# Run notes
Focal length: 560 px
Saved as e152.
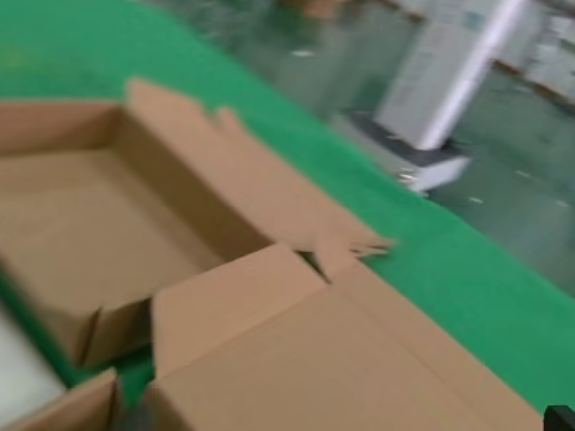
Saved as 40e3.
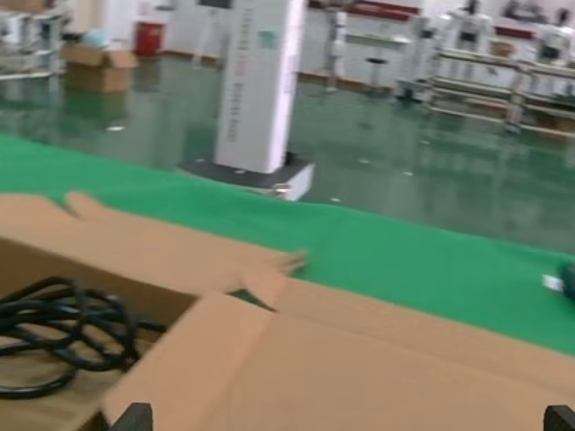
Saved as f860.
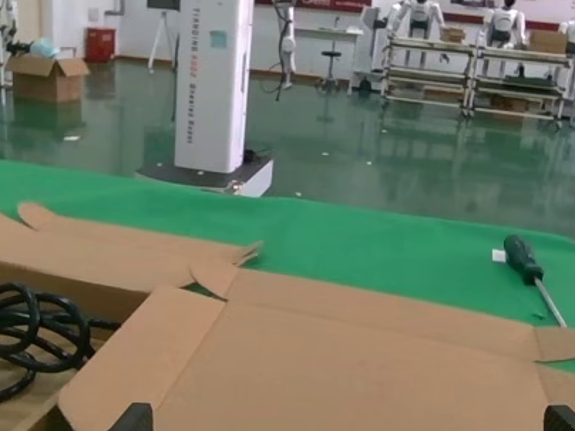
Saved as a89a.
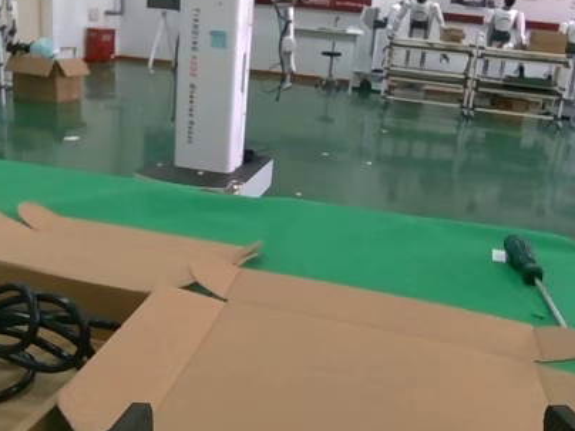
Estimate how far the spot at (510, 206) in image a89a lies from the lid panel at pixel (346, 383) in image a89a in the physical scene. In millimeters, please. 3385 mm
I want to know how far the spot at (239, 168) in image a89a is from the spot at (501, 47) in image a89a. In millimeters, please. 4437 mm
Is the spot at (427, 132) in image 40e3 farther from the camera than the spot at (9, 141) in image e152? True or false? True
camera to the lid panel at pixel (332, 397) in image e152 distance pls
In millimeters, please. 364 mm
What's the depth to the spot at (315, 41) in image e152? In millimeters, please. 4743 mm
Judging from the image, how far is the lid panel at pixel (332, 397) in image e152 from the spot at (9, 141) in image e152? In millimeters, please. 358 mm
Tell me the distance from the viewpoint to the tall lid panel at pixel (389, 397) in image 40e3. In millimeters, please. 348 mm
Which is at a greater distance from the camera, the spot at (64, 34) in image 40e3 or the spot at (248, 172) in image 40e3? The spot at (64, 34) in image 40e3
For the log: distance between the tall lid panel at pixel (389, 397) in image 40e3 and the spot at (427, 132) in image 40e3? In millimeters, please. 5214 mm
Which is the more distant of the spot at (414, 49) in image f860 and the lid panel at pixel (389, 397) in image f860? The spot at (414, 49) in image f860
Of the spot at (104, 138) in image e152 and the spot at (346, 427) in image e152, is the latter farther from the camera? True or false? False
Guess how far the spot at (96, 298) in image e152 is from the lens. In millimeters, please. 419 mm
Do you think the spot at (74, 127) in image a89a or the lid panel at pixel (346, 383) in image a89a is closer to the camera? The lid panel at pixel (346, 383) in image a89a
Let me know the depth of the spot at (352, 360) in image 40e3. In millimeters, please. 375 mm
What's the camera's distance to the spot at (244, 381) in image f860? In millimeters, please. 352 mm
